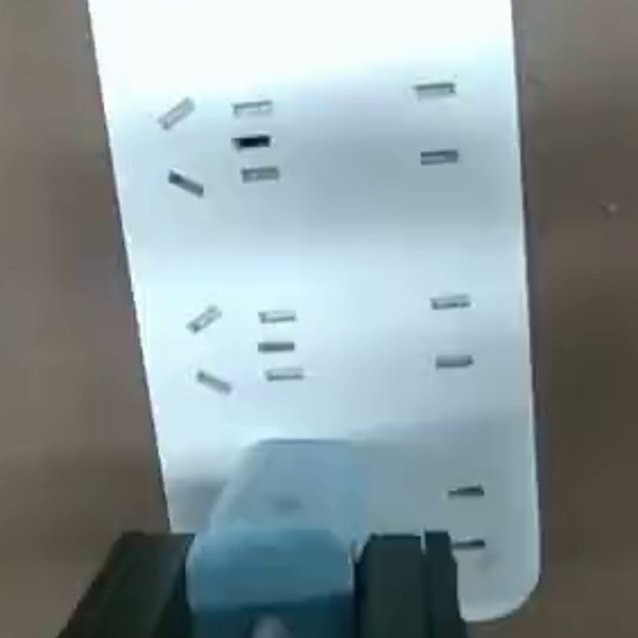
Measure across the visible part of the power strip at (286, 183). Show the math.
Real span ≈ 8.1 cm
Edges: (115, 194), (522, 169)
Span in the image = √((522 - 115)² + (194 - 169)²) = 408 px
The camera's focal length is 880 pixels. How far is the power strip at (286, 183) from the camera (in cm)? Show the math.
Distance from the camera = focal length · real span / span in the image = 880 · 8.1 / 408 = 17.5 cm
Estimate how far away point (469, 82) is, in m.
0.166
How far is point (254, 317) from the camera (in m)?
0.179
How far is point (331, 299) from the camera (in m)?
0.177
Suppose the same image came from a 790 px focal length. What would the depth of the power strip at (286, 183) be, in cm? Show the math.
Distance from the camera = focal length · real span / span in the image = 790 · 8.1 / 408 = 15.7 cm
